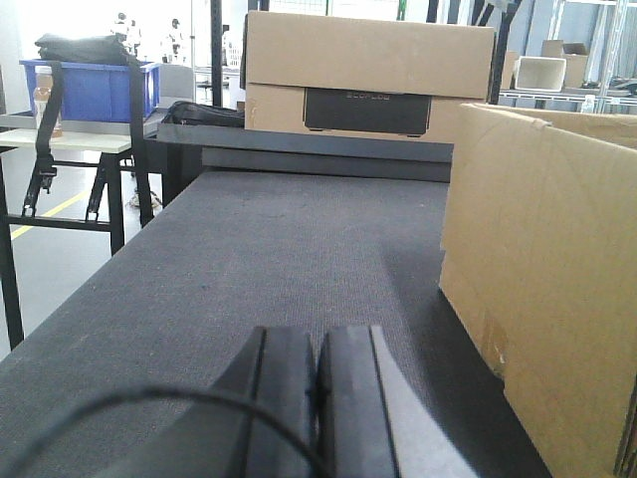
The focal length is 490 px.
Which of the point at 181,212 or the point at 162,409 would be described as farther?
the point at 181,212

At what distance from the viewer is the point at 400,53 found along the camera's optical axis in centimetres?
100.8

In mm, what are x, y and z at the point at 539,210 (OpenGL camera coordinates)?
(146, 4, -308)

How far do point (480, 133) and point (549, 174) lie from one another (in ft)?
0.436

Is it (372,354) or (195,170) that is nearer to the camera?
(372,354)

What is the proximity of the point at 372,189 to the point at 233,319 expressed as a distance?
524 mm

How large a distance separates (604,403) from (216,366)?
255 mm

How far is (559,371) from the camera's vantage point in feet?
0.919

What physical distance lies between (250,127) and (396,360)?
756mm

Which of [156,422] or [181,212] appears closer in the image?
[156,422]

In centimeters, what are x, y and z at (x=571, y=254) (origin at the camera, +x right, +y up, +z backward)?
(14.5, -2.0, -26.9)

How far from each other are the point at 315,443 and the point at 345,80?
1000 millimetres

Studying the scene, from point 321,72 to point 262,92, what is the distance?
13.4 centimetres

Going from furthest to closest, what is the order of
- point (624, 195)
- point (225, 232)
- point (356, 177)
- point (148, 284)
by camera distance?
point (356, 177) → point (225, 232) → point (148, 284) → point (624, 195)

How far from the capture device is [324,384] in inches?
3.35

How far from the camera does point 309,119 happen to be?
105.3cm

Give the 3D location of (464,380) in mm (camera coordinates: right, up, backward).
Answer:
(123, -126, -382)

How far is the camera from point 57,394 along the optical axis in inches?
13.39

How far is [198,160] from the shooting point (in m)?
1.021

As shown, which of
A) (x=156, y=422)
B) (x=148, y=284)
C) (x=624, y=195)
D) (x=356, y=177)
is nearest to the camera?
(x=624, y=195)

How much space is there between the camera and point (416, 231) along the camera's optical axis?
721 mm

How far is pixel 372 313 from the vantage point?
47.6 centimetres

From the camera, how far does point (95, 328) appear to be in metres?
0.421
